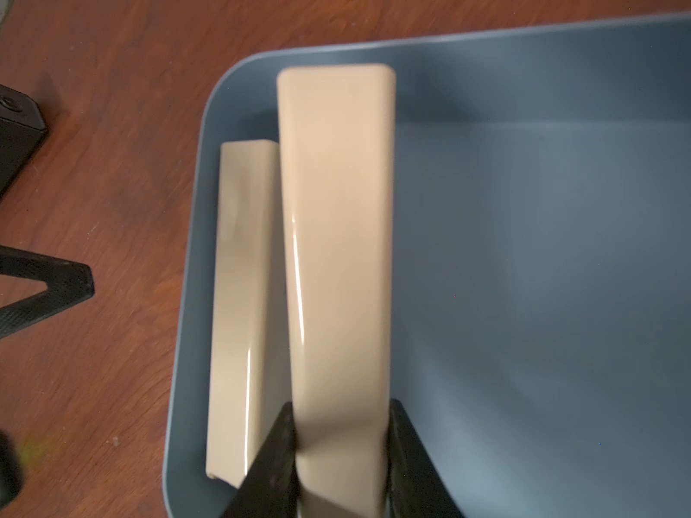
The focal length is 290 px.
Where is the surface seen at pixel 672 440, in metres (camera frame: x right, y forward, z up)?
(0.113, 0.099, -0.059)

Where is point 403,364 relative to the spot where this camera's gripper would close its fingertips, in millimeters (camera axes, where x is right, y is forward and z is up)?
(23, 32, 7)

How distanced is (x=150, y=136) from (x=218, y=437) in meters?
0.168

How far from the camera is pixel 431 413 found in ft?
0.405

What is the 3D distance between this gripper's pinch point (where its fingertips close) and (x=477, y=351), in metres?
0.058

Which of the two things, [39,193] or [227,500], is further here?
[39,193]

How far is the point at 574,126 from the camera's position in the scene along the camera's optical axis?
0.353 feet

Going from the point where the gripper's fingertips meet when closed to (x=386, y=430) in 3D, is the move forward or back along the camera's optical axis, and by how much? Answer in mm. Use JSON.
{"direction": "back", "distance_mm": 21}

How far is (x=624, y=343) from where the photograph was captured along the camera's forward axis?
10.3cm

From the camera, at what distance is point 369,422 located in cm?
7.2

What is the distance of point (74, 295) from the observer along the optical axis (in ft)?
0.432

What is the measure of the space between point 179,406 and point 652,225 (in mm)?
192

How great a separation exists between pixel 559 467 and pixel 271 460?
11.0cm

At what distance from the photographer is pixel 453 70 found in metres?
0.100

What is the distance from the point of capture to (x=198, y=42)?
0.563ft

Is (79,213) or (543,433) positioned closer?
(543,433)

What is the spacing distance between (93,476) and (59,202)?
0.178 metres

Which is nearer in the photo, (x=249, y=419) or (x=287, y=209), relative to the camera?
(x=287, y=209)

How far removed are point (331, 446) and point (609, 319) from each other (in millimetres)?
107

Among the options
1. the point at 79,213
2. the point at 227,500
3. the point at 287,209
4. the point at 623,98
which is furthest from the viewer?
the point at 79,213

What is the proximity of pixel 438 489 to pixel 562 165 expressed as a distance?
0.111 metres

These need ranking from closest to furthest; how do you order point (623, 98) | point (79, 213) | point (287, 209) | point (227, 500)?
point (287, 209), point (623, 98), point (227, 500), point (79, 213)

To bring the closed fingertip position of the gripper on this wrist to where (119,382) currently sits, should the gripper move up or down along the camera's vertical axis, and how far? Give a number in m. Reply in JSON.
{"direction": "down", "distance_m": 0.023}

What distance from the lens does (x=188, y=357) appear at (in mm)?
123

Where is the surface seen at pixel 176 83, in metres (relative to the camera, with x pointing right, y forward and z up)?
(-0.102, 0.177, 0.099)

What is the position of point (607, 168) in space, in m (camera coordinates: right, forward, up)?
(0.096, 0.104, 0.031)

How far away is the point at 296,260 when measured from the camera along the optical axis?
0.071m
